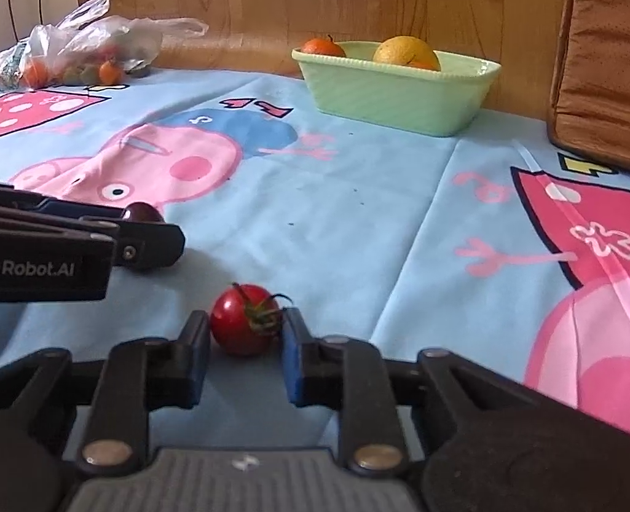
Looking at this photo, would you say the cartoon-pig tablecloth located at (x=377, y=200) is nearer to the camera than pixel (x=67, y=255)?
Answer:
No.
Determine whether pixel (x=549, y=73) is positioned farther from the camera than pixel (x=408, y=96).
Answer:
Yes.
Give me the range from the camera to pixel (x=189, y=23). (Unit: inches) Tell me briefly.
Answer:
Pixel (x=189, y=23) sits about 20.9 in away.
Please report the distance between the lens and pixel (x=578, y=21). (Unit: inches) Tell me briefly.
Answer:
That's 14.8 in.
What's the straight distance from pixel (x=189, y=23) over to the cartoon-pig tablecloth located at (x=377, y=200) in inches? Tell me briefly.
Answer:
Roughly 17.1 in in a straight line.
